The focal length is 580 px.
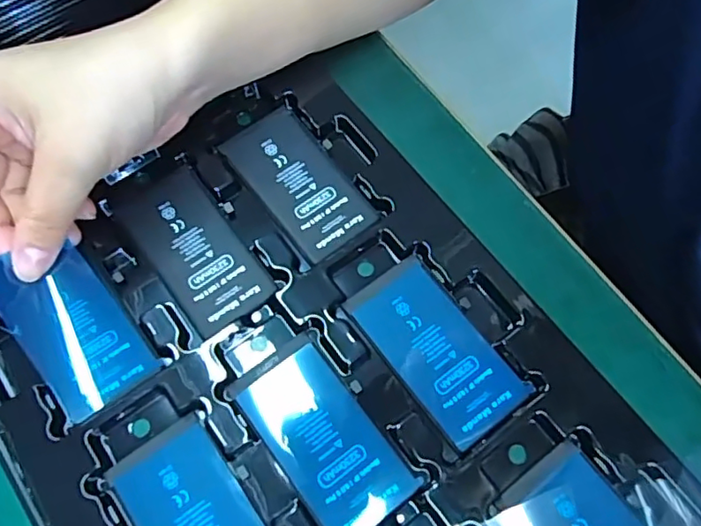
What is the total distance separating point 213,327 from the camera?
0.881 feet

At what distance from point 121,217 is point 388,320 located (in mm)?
142

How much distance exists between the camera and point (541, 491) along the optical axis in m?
0.244

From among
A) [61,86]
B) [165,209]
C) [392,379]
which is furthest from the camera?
[165,209]

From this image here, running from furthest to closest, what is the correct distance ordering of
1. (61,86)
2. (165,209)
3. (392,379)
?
(165,209), (392,379), (61,86)

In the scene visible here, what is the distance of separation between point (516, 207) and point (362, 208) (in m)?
0.080

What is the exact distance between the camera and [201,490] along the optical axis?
0.243m

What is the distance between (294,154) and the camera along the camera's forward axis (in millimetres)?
302

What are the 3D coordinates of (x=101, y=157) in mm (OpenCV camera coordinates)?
(-102, -43, 237)

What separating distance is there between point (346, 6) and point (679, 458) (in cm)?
26.4

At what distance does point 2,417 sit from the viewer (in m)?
0.250

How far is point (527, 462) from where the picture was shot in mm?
253

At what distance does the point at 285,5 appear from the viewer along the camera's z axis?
27.6 centimetres

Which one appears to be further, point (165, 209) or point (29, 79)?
point (165, 209)

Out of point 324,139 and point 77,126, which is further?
point 324,139

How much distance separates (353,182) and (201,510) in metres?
0.167

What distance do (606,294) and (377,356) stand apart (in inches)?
4.73

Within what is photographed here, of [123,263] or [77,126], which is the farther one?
[123,263]

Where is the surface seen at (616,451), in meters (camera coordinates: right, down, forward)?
(0.113, 0.080, 0.244)

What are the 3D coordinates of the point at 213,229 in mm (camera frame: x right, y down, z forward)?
(-68, -17, 286)

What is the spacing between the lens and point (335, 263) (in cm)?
27.8

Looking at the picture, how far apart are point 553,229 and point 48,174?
234 millimetres

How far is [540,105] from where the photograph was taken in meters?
0.499
